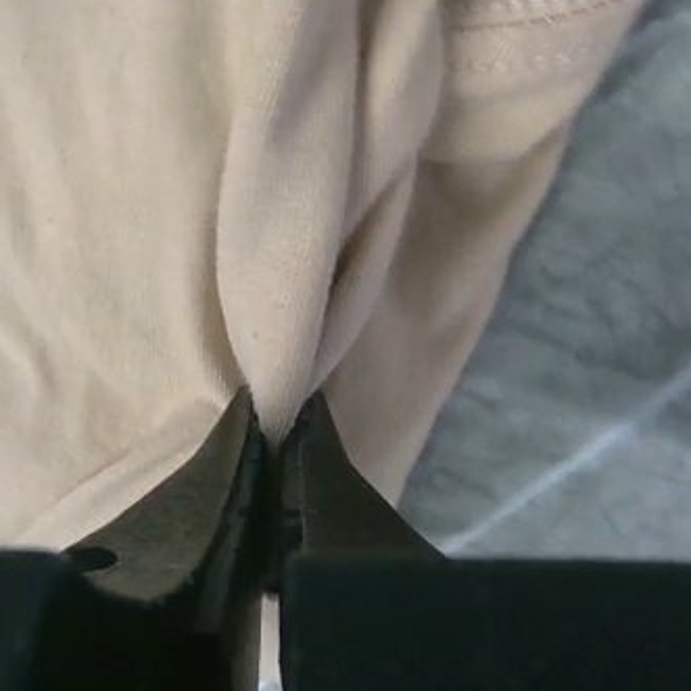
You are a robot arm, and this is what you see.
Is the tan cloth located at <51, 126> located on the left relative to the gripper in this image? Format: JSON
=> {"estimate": true}
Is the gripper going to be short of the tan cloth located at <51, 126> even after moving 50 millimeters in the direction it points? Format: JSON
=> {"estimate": false}
